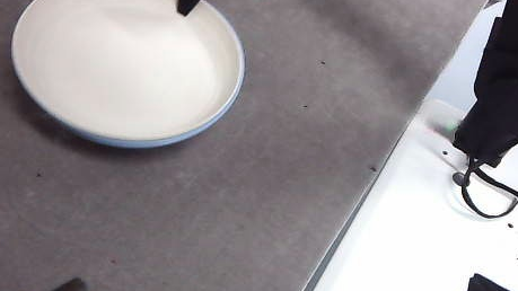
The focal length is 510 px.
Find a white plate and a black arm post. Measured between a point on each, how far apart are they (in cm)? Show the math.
White plate: pixel (133, 73), depth ~ 52.6 cm
Black arm post: pixel (517, 56), depth ~ 49.6 cm
Offset in the image plane ~ 37.9 cm
Depth offset = 52.6 - 49.6 = 3.0 cm
Total distance = sqrt(offset in the image plane**2 + depth offset**2) = sqrt(37.9**2 + 3.0**2) = 38.0 cm
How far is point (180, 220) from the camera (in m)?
0.47
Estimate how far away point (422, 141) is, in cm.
58.8
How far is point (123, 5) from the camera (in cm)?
55.8
